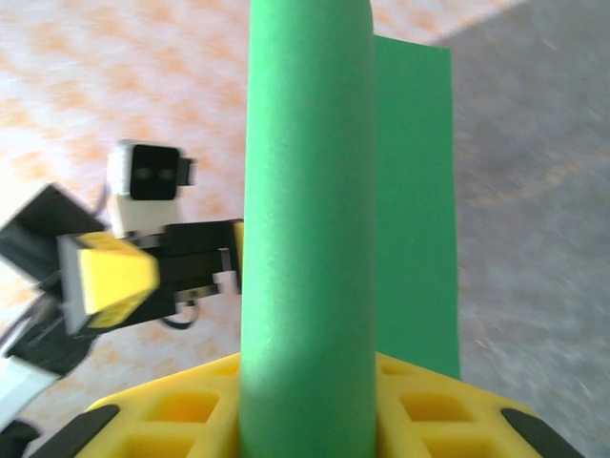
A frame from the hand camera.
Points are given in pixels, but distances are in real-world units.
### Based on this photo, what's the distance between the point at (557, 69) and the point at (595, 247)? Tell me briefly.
I get 9.1 inches.

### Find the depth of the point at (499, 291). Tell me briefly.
About 14.6 inches from the camera.

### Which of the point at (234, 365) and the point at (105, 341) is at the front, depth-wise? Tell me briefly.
The point at (234, 365) is nearer the lens.

